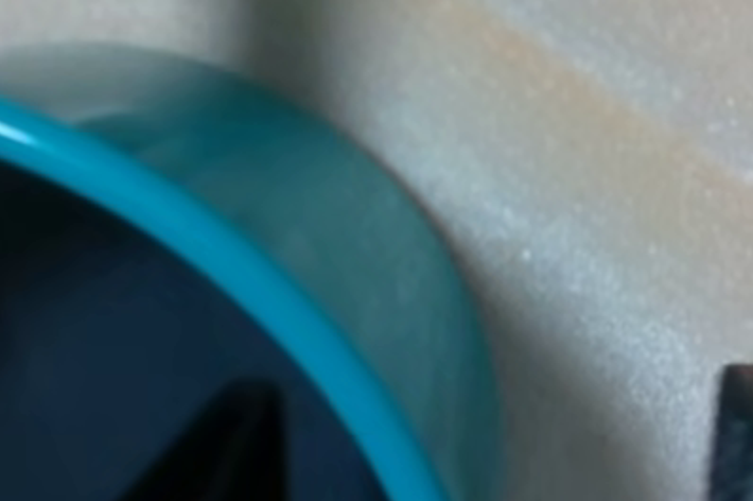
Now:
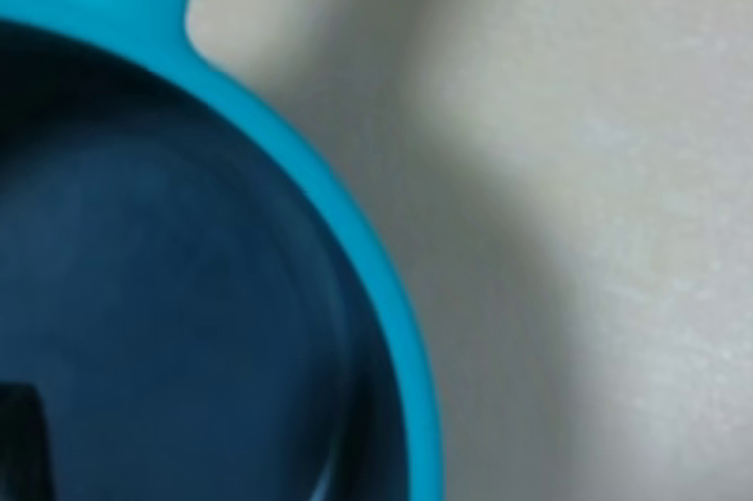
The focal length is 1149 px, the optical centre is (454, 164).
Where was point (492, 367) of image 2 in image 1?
out of view
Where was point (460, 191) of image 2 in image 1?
out of view
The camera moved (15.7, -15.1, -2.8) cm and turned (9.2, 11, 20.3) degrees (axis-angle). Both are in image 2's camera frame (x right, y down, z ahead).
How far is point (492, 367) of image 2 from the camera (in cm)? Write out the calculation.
Match in image 1: out of view, so can't triangulate
Depth ≈ 19.0 cm
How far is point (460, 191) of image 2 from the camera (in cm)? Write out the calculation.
Match in image 1: out of view, so can't triangulate
Depth ≈ 18.8 cm
